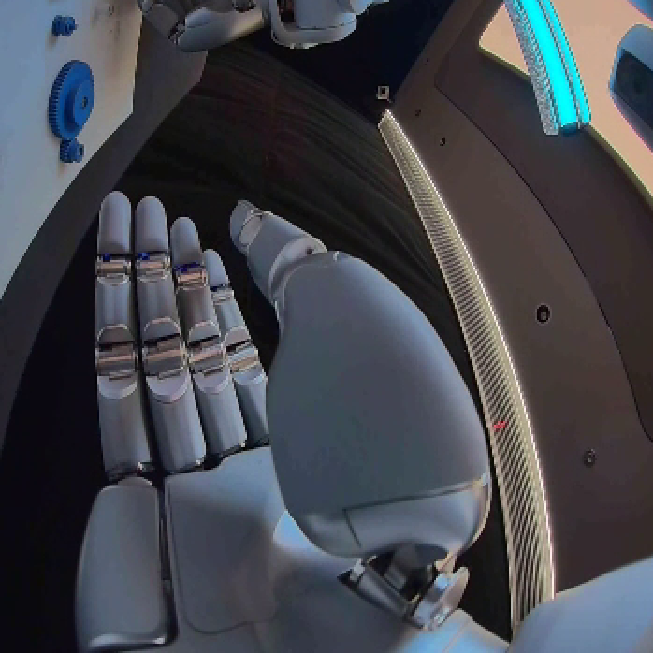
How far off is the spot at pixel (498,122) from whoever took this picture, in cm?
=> 138.0 cm
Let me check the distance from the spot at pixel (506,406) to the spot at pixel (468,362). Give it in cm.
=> 35.7 cm
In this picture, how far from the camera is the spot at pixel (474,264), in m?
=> 1.585 m
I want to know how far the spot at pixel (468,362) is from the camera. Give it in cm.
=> 153.3 cm
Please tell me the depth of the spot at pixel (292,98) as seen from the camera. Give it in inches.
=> 63.7 in
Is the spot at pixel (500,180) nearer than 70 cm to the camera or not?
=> nope
